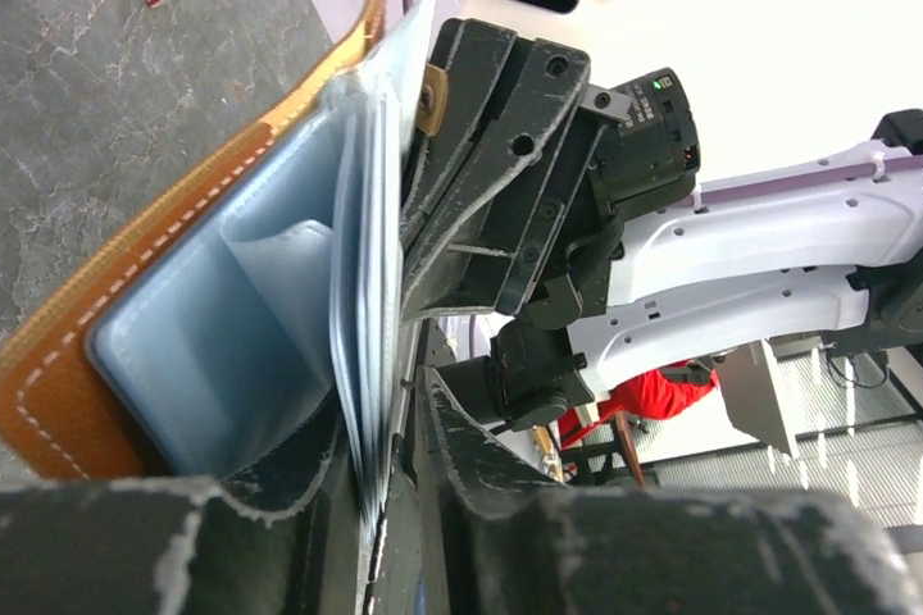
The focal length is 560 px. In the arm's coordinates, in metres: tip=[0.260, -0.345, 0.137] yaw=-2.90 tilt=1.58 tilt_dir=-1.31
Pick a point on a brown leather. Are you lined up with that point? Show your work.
Brown leather: pixel (42, 400)
Spot straight below the gripper: (80, 480)
Gap right in the image ≈ -0.071 m
Gap up in the image ≈ -0.037 m (as if seen from straight overhead; perspective puts the point's pixel above the landing spot)
Image right, in the arm's axes = (cos(yaw), sin(yaw)) = (cos(-2.90), sin(-2.90)) = (-0.971, -0.239)
Image up, in the arm's axes = (-sin(yaw), cos(yaw)) = (0.239, -0.971)
Move = gap right · image right + gap up · image up = -0.071 · (-0.971, -0.239) + (-0.037) · (0.239, -0.971) = (0.060, 0.053) m
New position = tip + move = (0.260, -0.345) + (0.060, 0.053) = (0.320, -0.292) m
Length of the move = √(0.060² + 0.053²) = 0.080 m
Lined up (within 0.02 m)? 0.080 ≥ 0.02, so no
